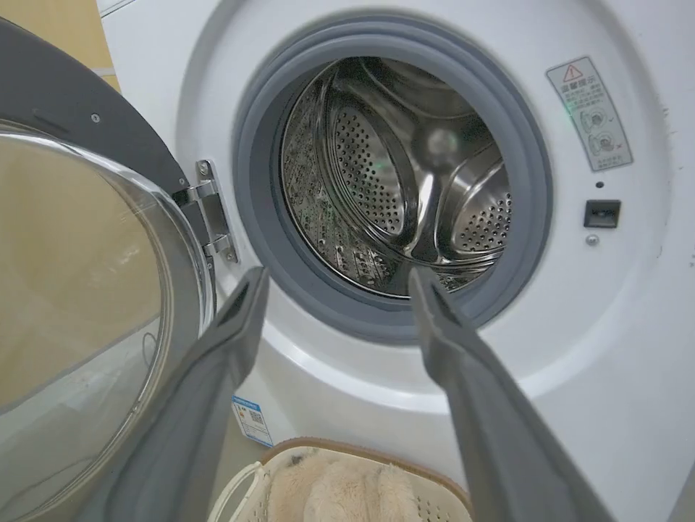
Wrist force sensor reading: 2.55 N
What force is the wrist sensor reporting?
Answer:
The wrist sensor reports 2.55 N.
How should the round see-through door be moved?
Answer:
Hold it by the rim and swing it gently on its hinge.
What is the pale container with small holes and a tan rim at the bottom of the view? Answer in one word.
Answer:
Basket
The spot at pixel (588,28) and the spot at pixel (50,24): how much farther off is the second one?
Answer:
18.9 inches
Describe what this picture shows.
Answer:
A two-fingered gripper is in front of an open white front-loading washing machine, with a basket of fluffy beige fabric below it.
